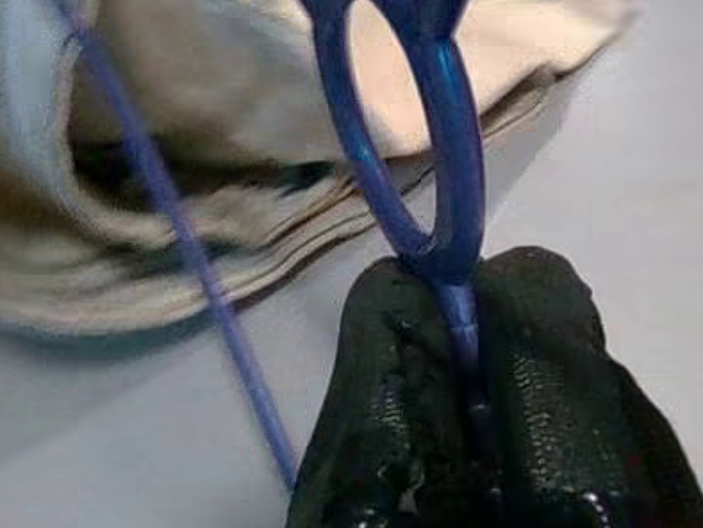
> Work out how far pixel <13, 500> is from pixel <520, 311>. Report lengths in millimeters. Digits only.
188
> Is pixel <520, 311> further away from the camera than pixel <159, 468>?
no
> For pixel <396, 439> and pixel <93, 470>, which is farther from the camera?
pixel <93, 470>
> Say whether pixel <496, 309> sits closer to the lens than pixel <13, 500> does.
yes
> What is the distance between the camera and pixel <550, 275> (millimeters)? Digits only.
80
